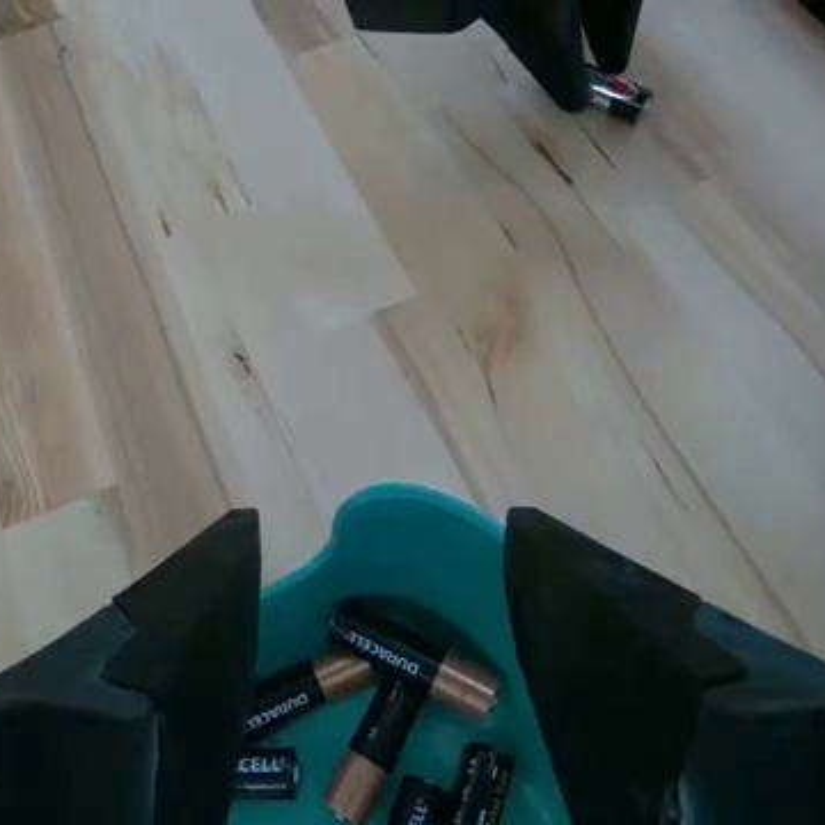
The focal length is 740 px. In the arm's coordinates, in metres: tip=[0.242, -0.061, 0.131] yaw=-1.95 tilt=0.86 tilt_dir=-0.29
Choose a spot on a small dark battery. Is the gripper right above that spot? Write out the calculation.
Small dark battery: pixel (266, 768)
Going straight down, the gripper lands at: (384, 676)
Offset right in the picture ≈ -0.034 m
Offset up in the picture ≈ -0.024 m
Picture right, in the arm's axes = (cos(yaw), sin(yaw)) = (cos(-1.95), sin(-1.95)) = (-0.370, -0.929)
Picture up, in the arm's axes = (-sin(yaw), cos(yaw)) = (0.929, -0.370)
Move = offset right × picture right + offset up × picture up = -0.034 × (-0.370, -0.929) + (-0.024) × (0.929, -0.370) = (-0.010, 0.040) m
Goal = tip + move = (0.242, -0.061) + (-0.010, 0.040) = (0.232, -0.021) m
Distance to move = √((-0.010)² + 0.040²) = 0.041 m
Lined up (within 0.02 m)? 0.041 ≥ 0.02, so no
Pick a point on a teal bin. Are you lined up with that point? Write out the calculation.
Teal bin: pixel (415, 548)
Going straight down, the gripper lands at: (384, 676)
Offset right in the picture ≈ 0.010 m
Offset up in the picture ≈ 0.024 m
Picture right, in the arm's axes = (cos(yaw), sin(yaw)) = (cos(-1.95), sin(-1.95)) = (-0.370, -0.929)
Picture up, in the arm's axes = (-sin(yaw), cos(yaw)) = (0.929, -0.370)
Move = offset right × picture right + offset up × picture up = 0.010 × (-0.370, -0.929) + 0.024 × (0.929, -0.370) = (0.019, -0.018) m
Goal = tip + move = (0.242, -0.061) + (0.019, -0.018) = (0.261, -0.079) m
Distance to move = √(0.019² + (-0.018)²) = 0.026 m
Lined up (within 0.02 m)? 0.026 ≥ 0.02, so no
